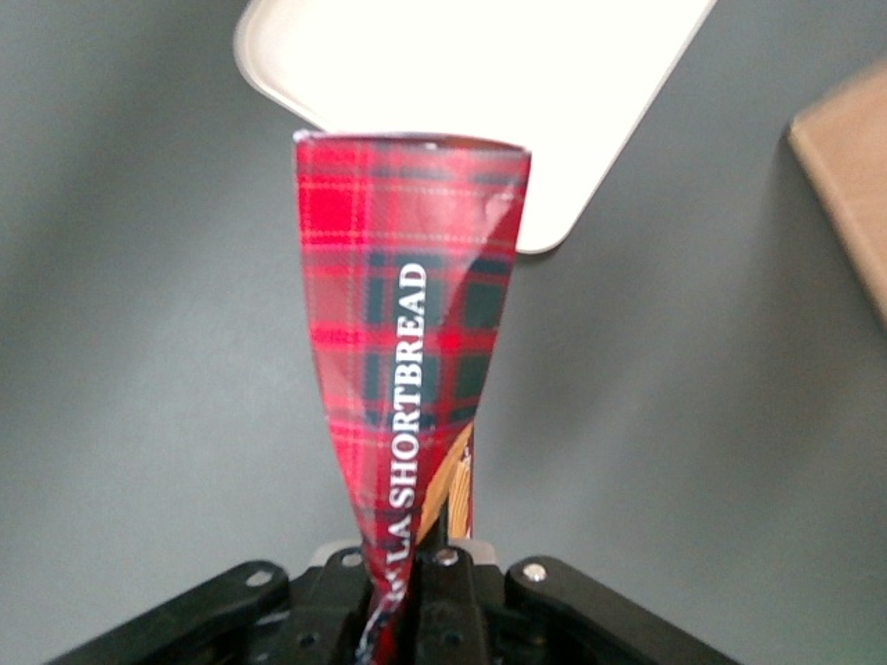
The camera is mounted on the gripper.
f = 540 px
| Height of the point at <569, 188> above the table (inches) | 0.0 |
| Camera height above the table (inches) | 16.0 |
